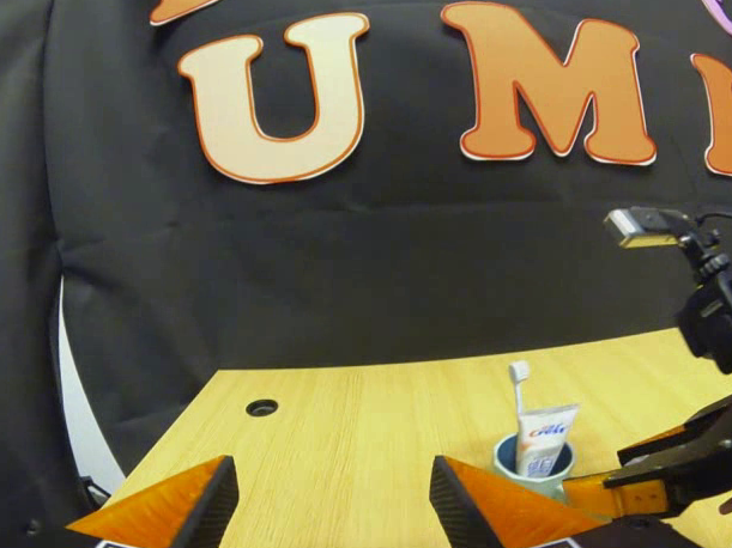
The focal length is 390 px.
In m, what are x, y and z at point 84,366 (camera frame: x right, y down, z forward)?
(-0.556, 0.204, 0.591)

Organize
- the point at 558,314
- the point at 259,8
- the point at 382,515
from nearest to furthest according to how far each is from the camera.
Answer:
the point at 382,515 → the point at 259,8 → the point at 558,314

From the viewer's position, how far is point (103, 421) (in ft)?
2.025

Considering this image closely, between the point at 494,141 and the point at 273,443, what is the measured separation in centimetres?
65.0

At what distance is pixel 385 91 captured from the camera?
1.878 feet

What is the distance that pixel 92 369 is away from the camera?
0.601 metres

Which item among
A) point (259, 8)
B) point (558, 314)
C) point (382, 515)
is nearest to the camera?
point (382, 515)

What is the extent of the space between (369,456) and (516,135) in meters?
0.617

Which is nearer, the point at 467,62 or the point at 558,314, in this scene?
the point at 467,62

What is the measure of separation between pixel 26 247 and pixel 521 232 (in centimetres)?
87.4

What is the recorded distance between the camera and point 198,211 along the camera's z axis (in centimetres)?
65.4

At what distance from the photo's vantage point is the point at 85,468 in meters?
0.638

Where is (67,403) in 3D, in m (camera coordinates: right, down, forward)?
(-0.619, 0.303, 0.578)

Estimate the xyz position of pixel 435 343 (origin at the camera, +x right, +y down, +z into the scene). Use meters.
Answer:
(0.138, 0.154, 0.731)

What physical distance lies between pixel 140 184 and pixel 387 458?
0.684 meters

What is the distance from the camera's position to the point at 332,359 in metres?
0.748

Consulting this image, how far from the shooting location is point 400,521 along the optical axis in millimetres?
348

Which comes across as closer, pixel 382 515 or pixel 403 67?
pixel 382 515

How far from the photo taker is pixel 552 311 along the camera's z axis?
0.700 m

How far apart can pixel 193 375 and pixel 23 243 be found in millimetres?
463

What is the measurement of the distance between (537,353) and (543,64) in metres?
0.631

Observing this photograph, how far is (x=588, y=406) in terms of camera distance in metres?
0.531
